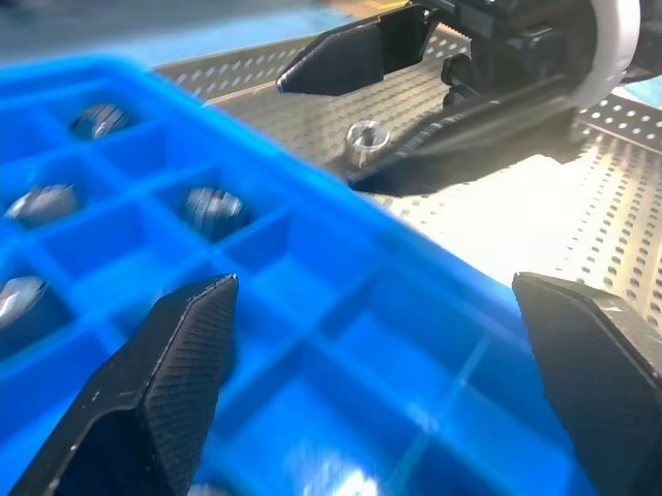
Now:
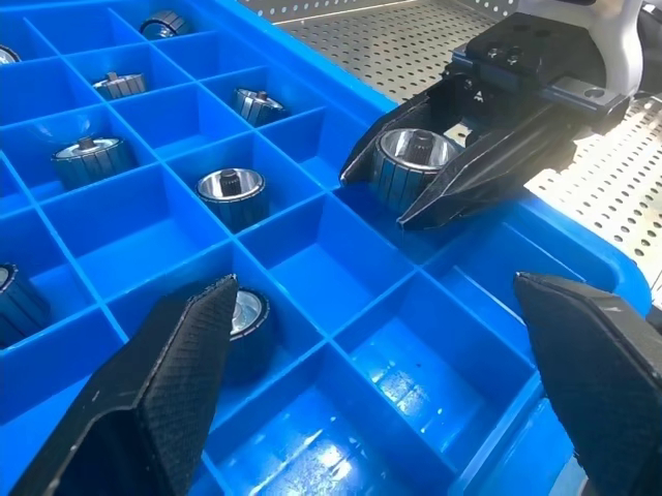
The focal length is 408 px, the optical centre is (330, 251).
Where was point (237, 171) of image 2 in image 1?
hidden
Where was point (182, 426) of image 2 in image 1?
on the gripper
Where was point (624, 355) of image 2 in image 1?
on the gripper
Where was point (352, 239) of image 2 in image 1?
[339, 391]
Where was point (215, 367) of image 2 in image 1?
on the gripper
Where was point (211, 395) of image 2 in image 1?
on the gripper
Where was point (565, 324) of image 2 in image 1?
on the gripper
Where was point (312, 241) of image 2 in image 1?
[290, 390]
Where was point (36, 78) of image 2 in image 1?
out of view
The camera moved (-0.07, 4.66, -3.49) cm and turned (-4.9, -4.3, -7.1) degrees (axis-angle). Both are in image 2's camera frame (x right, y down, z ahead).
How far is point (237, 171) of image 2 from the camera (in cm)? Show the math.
In image 1: hidden, so can't triangulate
Depth ≈ 21.1 cm
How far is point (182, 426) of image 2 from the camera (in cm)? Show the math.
In image 1: it moves with the camera, so can't triangulate
Depth ≈ 7.0 cm
